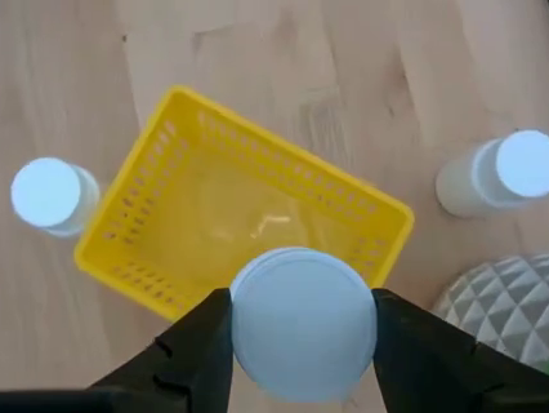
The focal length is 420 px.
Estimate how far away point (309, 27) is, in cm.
29.2
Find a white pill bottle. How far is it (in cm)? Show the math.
Position in the image: (304, 324)
Edge pixels: (303, 248), (303, 402)
Size in the image = 402 - 248 = 154 px
Physical size: about 3.6 cm
Distance from the camera = focal length * physical size / size in the image = 420 * 3.6 / 154 = 9.8 cm
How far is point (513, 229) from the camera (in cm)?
28.3
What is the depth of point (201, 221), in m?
0.280
